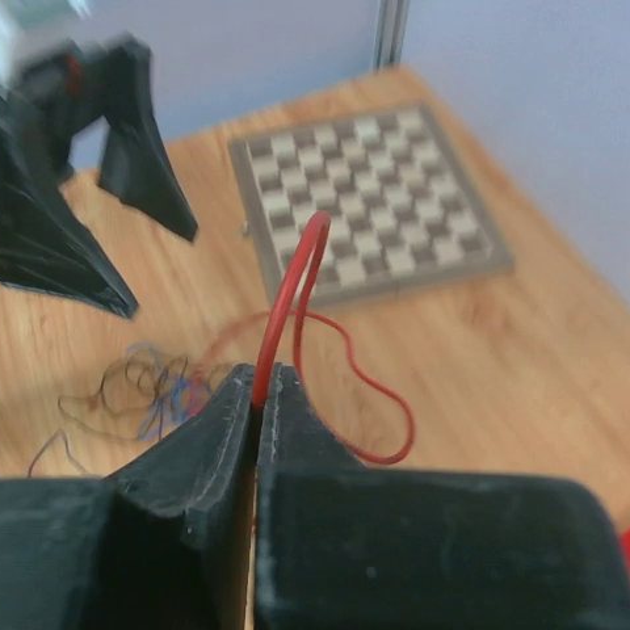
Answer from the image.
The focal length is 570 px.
Does the checkerboard have a width larger than 14 cm?
=> Yes
